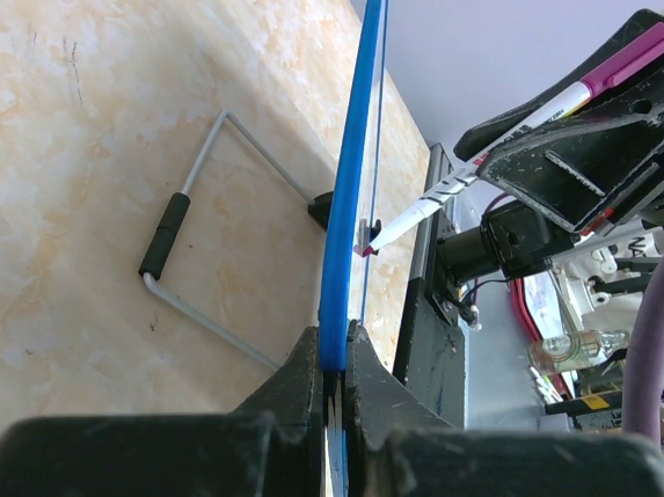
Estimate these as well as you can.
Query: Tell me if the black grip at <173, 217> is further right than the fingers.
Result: nope
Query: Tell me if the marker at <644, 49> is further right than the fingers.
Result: yep
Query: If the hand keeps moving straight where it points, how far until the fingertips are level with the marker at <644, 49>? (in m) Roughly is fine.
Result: 0.13 m
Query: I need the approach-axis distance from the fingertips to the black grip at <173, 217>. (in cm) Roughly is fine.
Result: 10 cm
